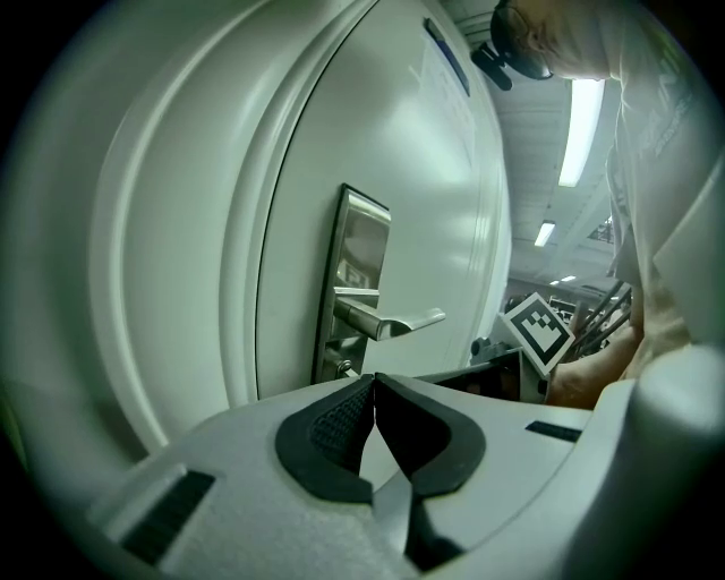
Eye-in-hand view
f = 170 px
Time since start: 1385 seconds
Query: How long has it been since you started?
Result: 1385 seconds
Query: Work out how far the plate @ <354, 278> is from the point at <306, 138>. Report lengths in m.
Result: The distance separating the plate @ <354, 278> and the point at <306, 138> is roughly 0.139m.
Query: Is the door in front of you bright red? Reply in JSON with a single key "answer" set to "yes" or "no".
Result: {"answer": "no"}
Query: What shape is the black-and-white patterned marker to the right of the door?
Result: It is square, tilted so that it looks like a diamond.
Query: Judging from the image, how far is the point at <368, 161> from the point at <299, 181> in m?
Result: The direct distance between the point at <368, 161> and the point at <299, 181> works out to 0.089m.
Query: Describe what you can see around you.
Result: A pale door with a shiny metal lever handle is in front of my gripper, whose dark fingertips are nearly closed. On the right, a person in a light-coloured top and a dark cap stands near a black-and-white square marker. Bright strip lights hang from the ceiling behind them.
